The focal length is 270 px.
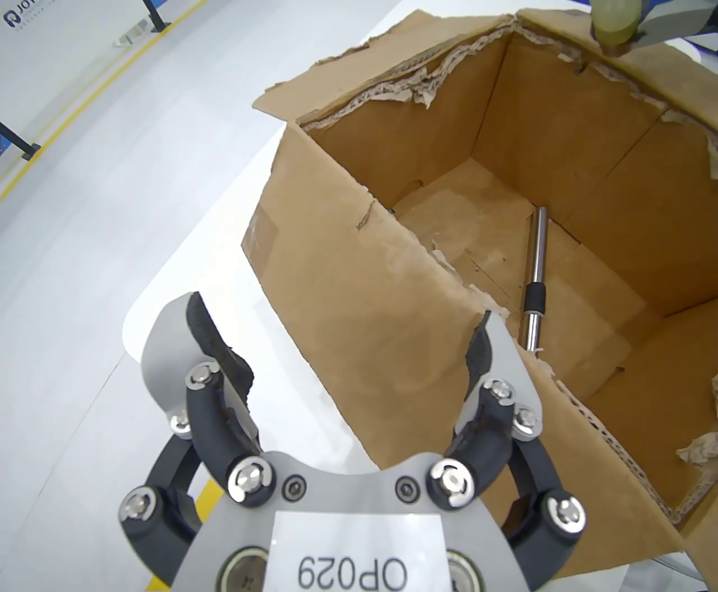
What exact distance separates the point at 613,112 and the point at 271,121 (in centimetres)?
151.6

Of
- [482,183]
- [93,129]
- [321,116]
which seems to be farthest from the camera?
[93,129]

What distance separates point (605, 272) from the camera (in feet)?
0.92

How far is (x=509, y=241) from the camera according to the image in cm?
30.5

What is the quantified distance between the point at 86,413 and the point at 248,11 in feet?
8.78

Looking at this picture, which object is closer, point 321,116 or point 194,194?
point 321,116

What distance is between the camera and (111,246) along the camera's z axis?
4.022 feet

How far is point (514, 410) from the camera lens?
0.241 feet

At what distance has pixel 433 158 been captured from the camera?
12.05 inches

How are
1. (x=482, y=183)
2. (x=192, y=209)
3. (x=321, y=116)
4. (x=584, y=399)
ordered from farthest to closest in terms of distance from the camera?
(x=192, y=209)
(x=482, y=183)
(x=584, y=399)
(x=321, y=116)

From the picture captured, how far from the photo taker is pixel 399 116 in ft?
0.76

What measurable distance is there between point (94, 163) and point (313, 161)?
2031 mm

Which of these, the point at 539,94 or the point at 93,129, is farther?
the point at 93,129

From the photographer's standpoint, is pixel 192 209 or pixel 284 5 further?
pixel 284 5

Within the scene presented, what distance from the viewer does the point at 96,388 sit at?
101.2 cm

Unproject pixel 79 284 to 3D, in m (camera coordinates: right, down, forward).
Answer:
(-1.230, -0.069, 1.177)

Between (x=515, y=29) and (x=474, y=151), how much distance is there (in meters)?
0.13

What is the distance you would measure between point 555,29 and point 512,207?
0.549 ft

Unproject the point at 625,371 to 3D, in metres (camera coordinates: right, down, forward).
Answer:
(0.259, 0.067, 0.231)

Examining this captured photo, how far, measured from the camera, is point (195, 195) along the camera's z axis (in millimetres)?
1260

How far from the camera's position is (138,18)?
174.6 centimetres

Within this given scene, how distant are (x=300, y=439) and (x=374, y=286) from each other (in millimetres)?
196

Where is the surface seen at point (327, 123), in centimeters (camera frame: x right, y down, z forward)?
(-1.3, -13.1, 19.6)
